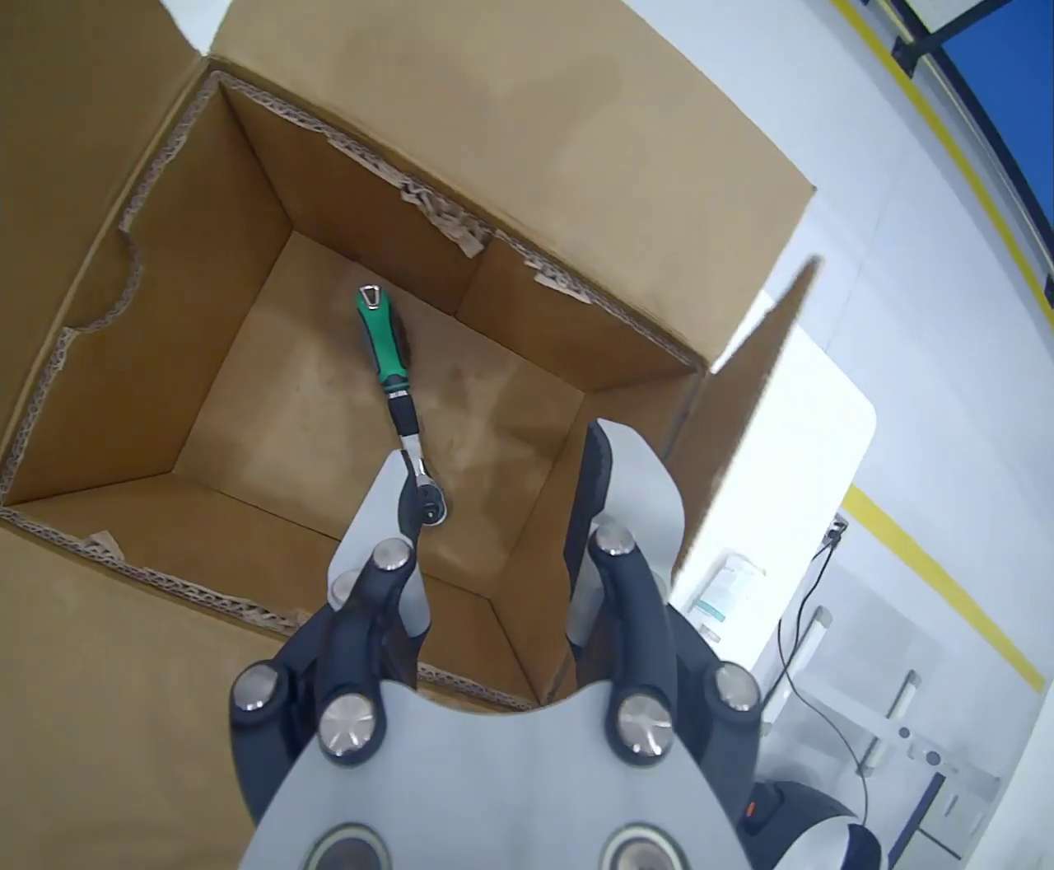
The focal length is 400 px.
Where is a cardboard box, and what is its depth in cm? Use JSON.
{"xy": [569, 216], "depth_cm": 21.8}
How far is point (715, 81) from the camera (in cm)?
119.5
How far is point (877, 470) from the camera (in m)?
1.385
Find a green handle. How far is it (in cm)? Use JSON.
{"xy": [375, 306], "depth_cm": 31.7}
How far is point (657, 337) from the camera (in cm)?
23.9
